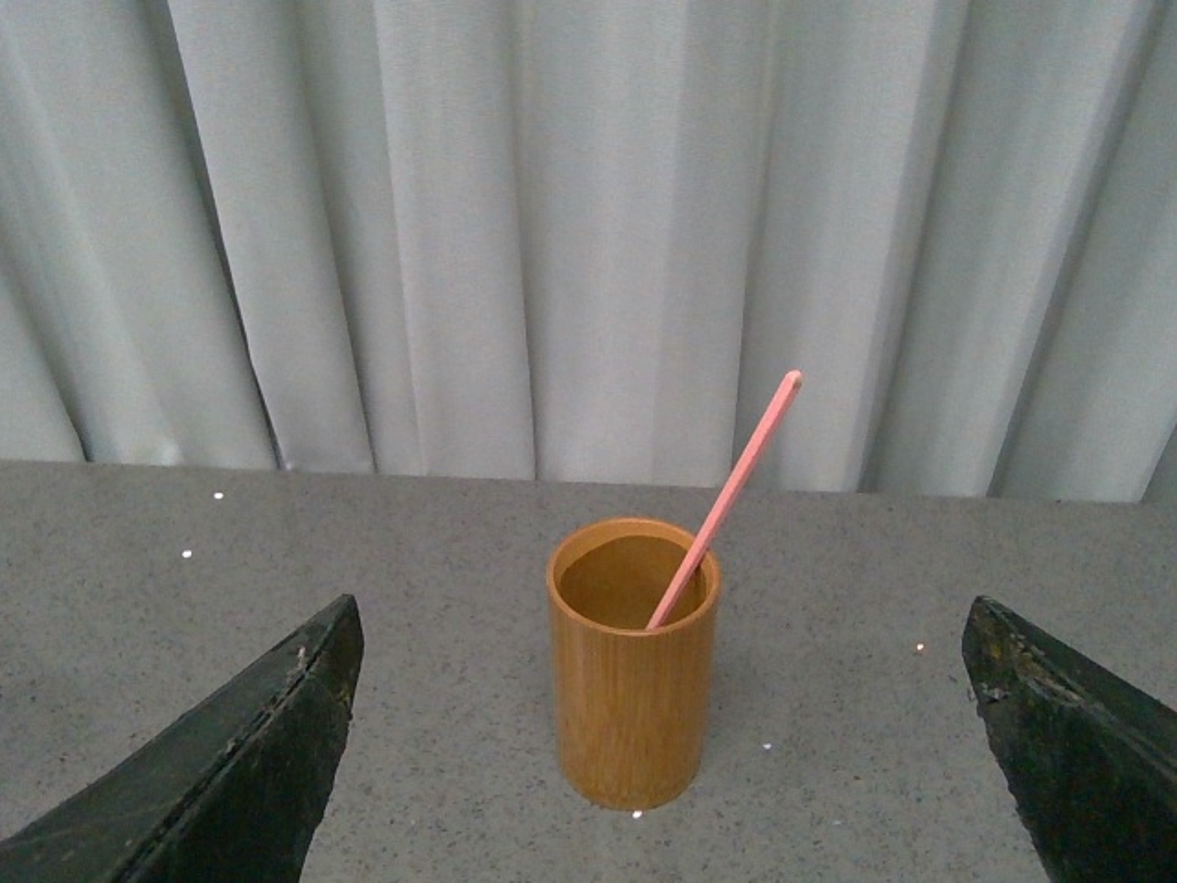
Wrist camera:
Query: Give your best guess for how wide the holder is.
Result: 7 cm.
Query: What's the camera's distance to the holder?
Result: 32 cm.
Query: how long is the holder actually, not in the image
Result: 15 cm.
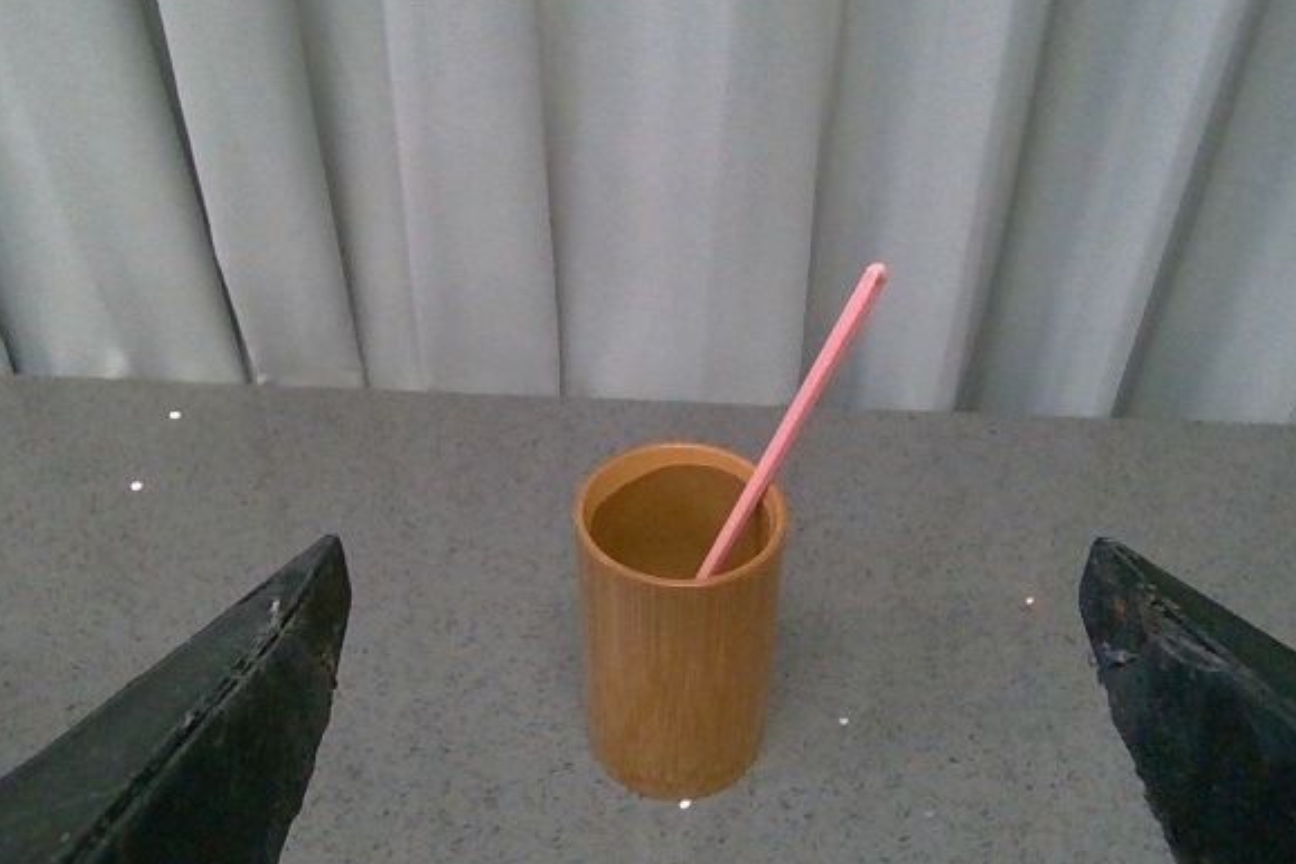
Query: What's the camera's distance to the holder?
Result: 33 cm.
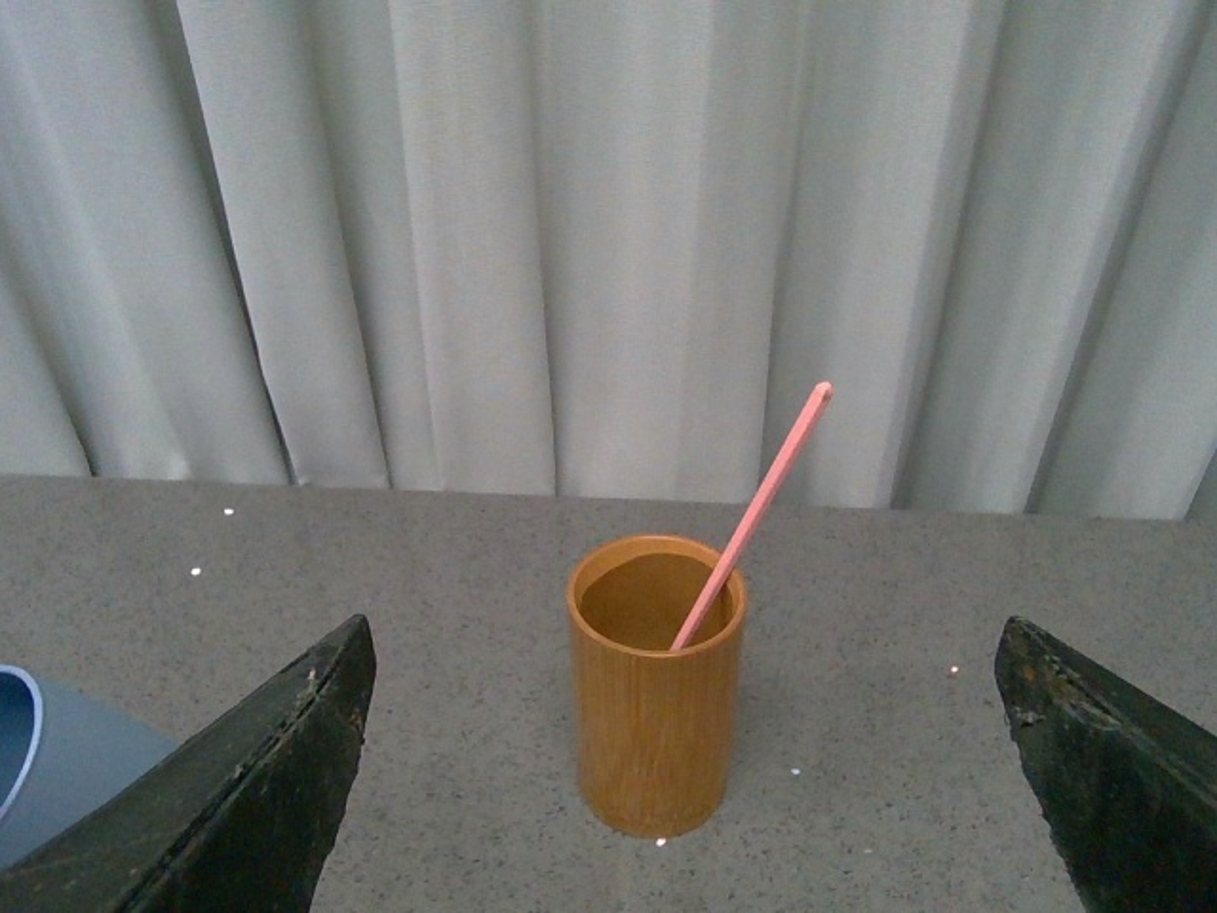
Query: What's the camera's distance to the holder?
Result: 33 cm.
